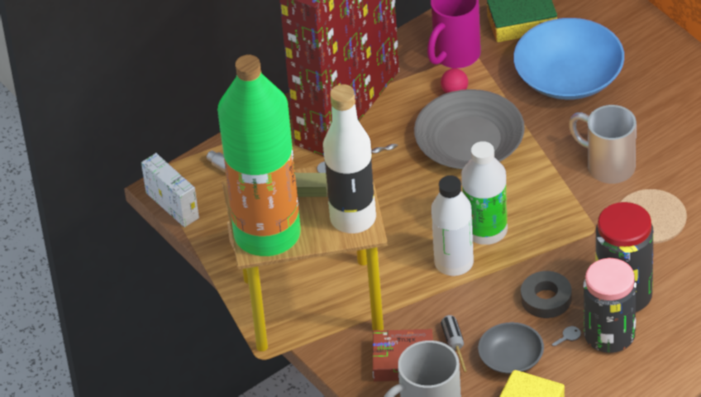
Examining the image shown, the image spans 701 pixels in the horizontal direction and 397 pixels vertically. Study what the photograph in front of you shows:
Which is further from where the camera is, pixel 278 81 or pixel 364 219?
pixel 278 81

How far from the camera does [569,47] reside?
4.652 m

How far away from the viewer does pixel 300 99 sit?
448.2 centimetres

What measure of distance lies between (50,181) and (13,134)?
1.109 metres

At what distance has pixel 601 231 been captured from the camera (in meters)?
4.221

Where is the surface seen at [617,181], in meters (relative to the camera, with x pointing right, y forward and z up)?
(0.372, 4.477, 0.024)

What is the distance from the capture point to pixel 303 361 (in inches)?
169.06

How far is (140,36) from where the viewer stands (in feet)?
15.594

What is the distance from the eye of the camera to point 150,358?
5.233 m

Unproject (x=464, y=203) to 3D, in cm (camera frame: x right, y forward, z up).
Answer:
(15.3, 430.3, -0.7)

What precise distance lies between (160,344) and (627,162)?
42.38 inches

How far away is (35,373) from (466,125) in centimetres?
125.1

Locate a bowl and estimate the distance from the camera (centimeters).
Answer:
(511, 347), 428.4 centimeters

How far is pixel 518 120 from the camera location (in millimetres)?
4542

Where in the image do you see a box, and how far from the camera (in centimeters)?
(170,190), 443.9 centimeters

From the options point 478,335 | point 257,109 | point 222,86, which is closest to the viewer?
point 257,109

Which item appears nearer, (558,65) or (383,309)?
(383,309)

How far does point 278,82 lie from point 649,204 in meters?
0.806

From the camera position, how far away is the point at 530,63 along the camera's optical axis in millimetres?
4627
